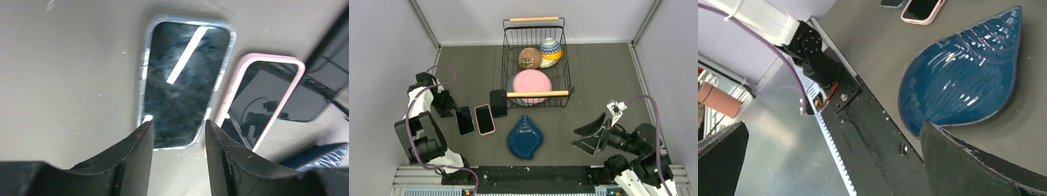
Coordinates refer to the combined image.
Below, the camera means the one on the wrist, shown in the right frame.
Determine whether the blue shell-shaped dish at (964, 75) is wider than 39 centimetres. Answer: No.
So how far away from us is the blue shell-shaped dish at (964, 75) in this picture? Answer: Approx. 39.9 centimetres.
